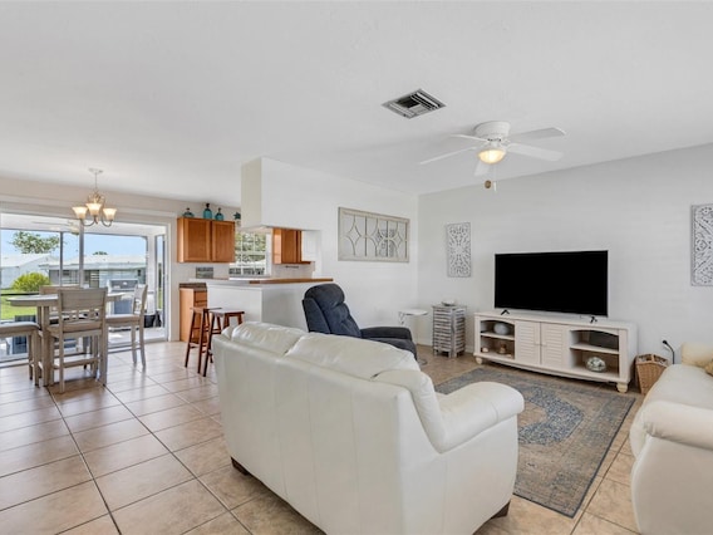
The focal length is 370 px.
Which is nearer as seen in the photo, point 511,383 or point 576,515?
point 576,515

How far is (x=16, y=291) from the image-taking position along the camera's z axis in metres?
5.03

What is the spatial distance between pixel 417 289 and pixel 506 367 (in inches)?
71.8

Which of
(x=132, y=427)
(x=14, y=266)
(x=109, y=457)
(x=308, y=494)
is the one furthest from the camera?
(x=14, y=266)

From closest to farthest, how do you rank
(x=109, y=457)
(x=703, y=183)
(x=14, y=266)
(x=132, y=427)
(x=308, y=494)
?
(x=308, y=494) → (x=109, y=457) → (x=132, y=427) → (x=703, y=183) → (x=14, y=266)

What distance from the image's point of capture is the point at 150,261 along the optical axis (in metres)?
6.32

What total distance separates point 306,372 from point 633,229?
13.3ft

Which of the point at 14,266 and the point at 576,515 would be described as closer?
the point at 576,515

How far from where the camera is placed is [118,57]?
205 centimetres

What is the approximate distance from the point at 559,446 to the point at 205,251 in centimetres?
569

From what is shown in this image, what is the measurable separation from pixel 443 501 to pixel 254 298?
3.09 metres

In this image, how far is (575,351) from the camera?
163 inches

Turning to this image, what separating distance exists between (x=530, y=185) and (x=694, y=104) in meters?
2.07

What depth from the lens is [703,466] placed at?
152cm

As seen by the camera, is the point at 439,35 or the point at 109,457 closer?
the point at 439,35

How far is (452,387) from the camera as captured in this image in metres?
3.77

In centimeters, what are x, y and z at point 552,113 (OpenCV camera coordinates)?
(148, -115, 278)

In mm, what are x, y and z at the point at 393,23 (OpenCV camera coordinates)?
(177, -1162, 1770)

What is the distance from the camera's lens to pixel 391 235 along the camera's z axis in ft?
18.1

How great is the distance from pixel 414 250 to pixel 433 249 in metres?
0.33

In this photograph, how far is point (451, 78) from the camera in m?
2.28

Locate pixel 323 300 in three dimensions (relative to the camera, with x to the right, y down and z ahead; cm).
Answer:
(-31, 31, 350)

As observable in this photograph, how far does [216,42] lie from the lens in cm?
192
